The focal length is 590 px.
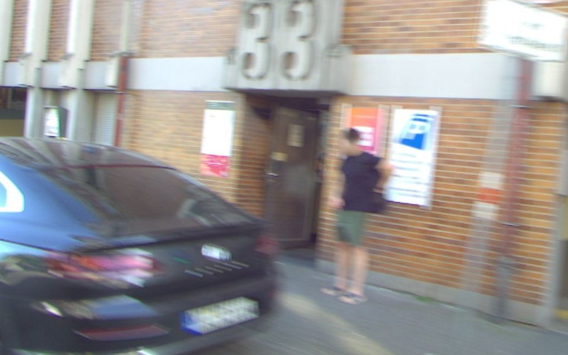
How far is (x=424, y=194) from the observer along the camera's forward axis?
247 inches

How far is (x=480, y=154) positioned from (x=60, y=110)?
783 cm

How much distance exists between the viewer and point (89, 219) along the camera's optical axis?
3.52 metres

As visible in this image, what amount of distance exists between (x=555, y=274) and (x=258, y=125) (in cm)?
438

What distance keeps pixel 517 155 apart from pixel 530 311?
1486mm

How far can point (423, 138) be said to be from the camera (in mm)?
6294

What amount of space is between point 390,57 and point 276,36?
5.16 feet

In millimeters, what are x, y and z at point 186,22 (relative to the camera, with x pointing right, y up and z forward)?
(-1373, 2145, 8820)

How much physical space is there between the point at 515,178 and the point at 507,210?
332mm

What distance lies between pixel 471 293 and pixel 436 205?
0.96 m

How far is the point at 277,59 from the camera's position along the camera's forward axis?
7404mm

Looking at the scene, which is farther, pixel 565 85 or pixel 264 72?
pixel 264 72

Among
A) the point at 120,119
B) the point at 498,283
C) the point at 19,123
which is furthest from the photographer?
the point at 19,123

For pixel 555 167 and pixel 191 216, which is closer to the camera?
pixel 191 216

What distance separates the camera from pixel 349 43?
699 cm

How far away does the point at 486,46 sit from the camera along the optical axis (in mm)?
3608

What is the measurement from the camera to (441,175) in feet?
20.3

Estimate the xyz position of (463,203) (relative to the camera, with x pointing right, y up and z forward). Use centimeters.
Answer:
(189, -26, 598)

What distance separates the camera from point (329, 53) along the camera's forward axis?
22.6 ft

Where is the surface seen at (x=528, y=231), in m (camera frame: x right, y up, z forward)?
(2.42, -0.51, 5.53)

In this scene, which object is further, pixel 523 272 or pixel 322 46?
pixel 322 46

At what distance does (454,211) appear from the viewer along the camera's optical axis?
19.8ft

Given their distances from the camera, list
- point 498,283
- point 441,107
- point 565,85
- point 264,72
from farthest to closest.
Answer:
point 264,72 > point 441,107 > point 498,283 > point 565,85
